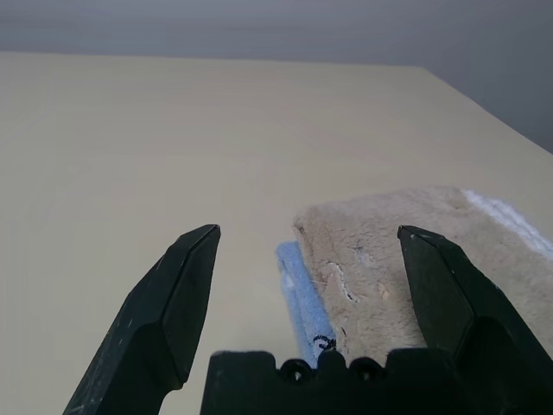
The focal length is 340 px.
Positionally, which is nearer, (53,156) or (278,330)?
(278,330)

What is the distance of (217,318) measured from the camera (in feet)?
0.705

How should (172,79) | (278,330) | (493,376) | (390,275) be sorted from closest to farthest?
1. (493,376)
2. (390,275)
3. (278,330)
4. (172,79)

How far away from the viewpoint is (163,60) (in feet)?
2.649

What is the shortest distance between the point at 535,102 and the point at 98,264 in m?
1.061

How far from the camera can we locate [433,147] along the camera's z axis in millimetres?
444

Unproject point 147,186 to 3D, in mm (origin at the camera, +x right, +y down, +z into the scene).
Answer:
(-129, -23, 348)

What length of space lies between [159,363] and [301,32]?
0.823m

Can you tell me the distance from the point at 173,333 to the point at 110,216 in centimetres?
25.0

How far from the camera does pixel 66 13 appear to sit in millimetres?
773

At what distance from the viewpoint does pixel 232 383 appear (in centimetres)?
6.2

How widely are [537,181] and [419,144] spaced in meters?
0.137

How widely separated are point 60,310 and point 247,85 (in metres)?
0.542

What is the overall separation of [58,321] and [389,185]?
0.312 meters

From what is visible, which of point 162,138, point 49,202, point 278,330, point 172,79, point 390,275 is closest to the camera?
point 390,275

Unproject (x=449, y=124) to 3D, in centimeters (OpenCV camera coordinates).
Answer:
(27.1, -13.0, 51.8)

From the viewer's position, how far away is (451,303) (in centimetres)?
8.7

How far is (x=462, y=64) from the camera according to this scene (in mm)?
814

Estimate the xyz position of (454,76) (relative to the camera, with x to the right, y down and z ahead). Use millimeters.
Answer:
(448, -326, 830)

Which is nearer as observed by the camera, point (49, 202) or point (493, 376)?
point (493, 376)

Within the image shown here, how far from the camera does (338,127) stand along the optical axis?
0.495 meters

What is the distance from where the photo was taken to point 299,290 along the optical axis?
183 mm

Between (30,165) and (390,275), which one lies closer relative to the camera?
(390,275)
